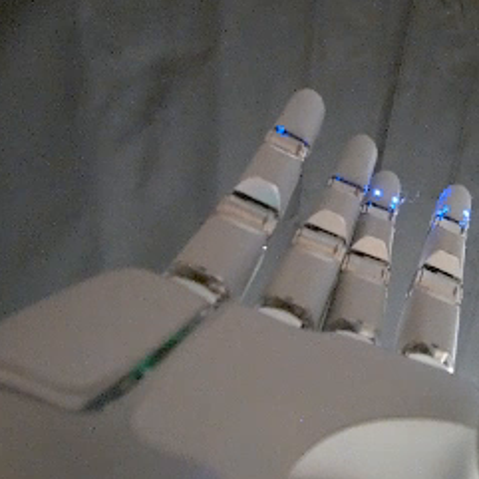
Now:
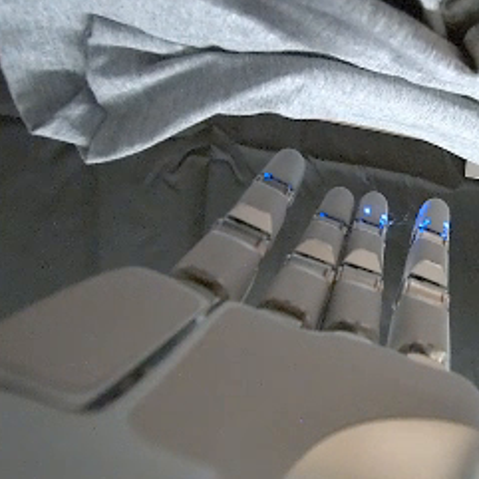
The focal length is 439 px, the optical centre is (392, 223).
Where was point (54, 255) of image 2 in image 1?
[275, 47]
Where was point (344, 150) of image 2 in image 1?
out of view
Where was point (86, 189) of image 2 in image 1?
out of view
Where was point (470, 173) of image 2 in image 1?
out of view
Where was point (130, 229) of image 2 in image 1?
[340, 33]
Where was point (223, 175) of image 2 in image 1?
out of view
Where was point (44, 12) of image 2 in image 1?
out of view
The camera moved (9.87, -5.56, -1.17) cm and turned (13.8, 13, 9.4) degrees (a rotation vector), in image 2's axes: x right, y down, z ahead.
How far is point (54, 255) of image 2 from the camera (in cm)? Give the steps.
Match in image 1: (275, 47)
Lens distortion: small, but non-square pixels can throw off triangulation
Depth by eye ≈ 41.7 cm
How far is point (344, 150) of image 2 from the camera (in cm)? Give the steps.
Match in image 1: out of view, so can't triangulate
Depth by eye ≈ 61.7 cm
